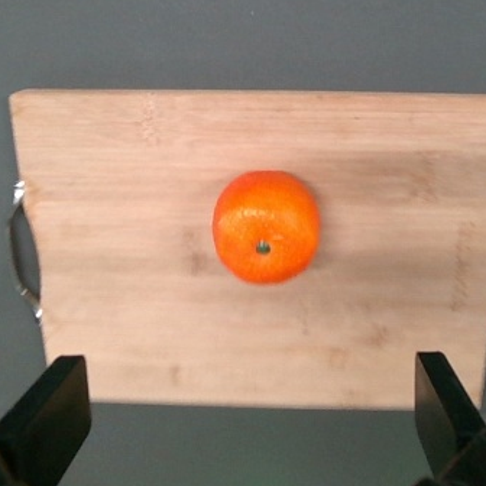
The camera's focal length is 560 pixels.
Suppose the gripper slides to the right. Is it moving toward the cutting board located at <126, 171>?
Nope
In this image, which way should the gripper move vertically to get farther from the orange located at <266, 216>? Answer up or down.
down
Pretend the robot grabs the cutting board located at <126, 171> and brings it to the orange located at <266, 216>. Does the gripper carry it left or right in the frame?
right
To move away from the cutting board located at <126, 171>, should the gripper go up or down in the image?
down
